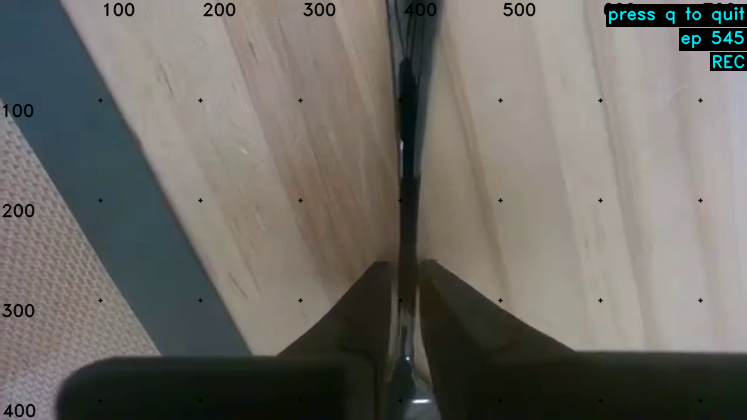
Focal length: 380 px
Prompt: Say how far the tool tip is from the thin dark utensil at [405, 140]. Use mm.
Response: 40 mm

